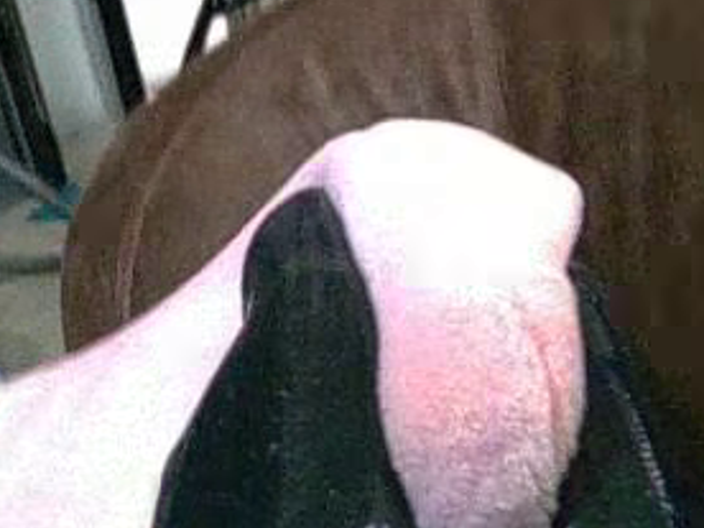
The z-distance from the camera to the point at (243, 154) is 64 cm.
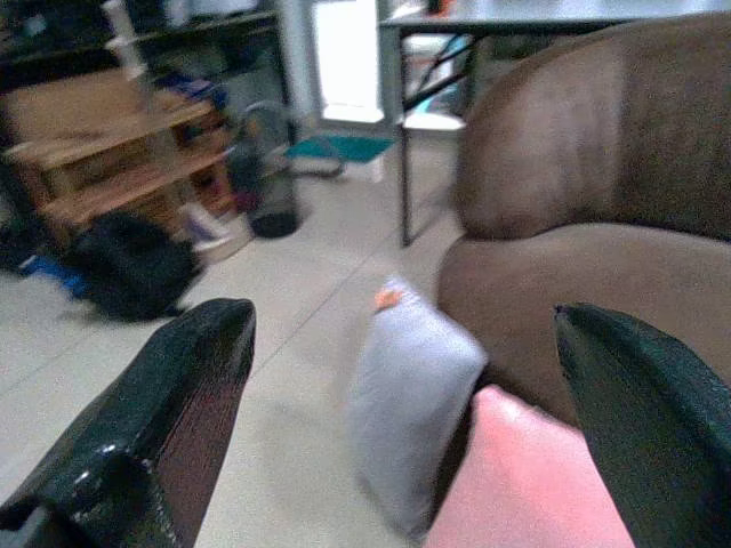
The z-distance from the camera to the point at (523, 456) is 57 cm.
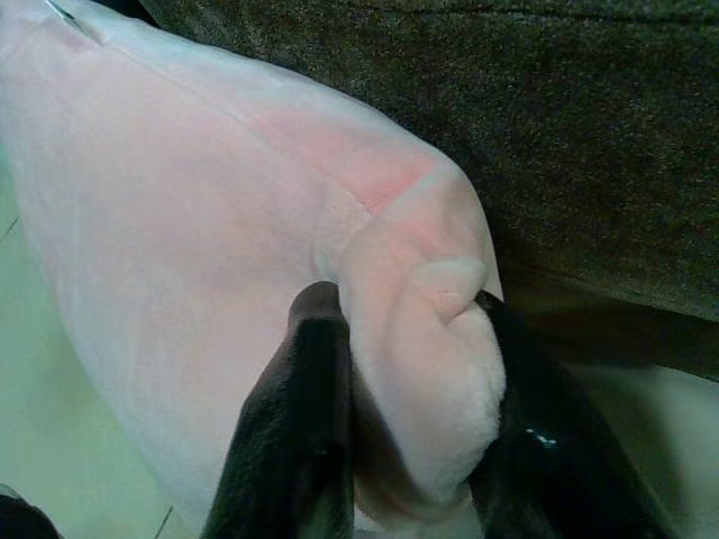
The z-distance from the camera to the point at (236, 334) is 12 cm.
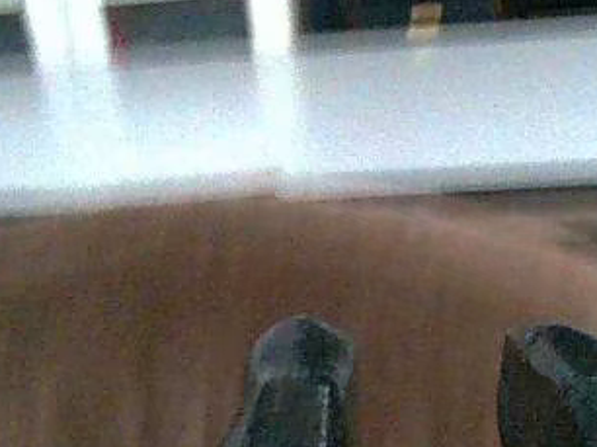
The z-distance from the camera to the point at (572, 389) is 7 cm.
